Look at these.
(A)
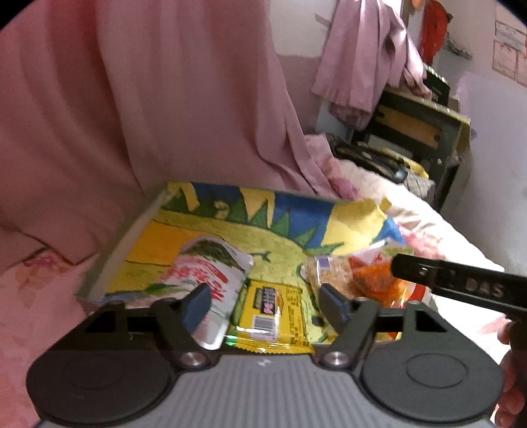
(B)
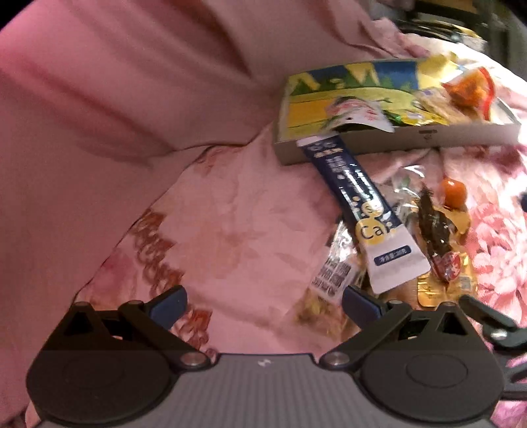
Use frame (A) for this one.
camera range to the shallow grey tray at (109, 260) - 22 cm
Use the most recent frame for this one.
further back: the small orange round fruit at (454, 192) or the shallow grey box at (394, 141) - the shallow grey box
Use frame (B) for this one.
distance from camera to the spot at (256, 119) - 39 cm
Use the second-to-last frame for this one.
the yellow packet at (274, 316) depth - 18 cm
